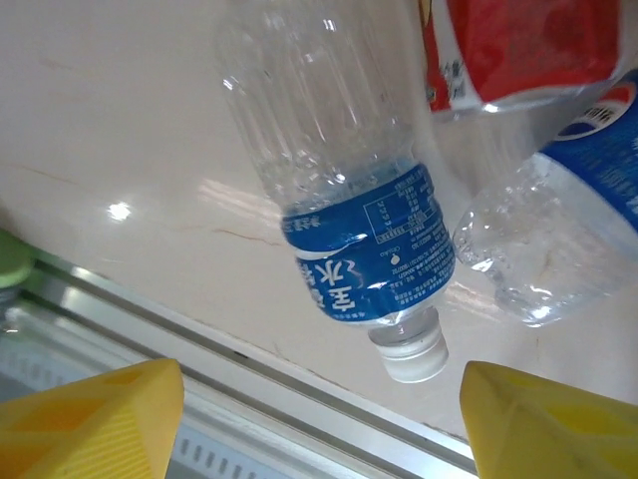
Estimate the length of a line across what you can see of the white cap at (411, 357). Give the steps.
Actual size ~ 2.8 cm
Edges: (385, 368), (446, 344)
Apparent size = sqrt((446 - 385)**2 + (368 - 344)**2) = 66 px
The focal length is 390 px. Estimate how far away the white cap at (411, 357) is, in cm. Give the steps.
Distance = focal length * actual size / apparent size = 390 * 2.8 / 66 = 16.5 cm
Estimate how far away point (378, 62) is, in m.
0.174
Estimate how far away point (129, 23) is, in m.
0.196
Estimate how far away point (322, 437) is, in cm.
25.3
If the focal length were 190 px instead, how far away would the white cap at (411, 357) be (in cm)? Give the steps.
Distance = focal length * actual size / apparent size = 190 * 2.8 / 66 = 8.1 cm
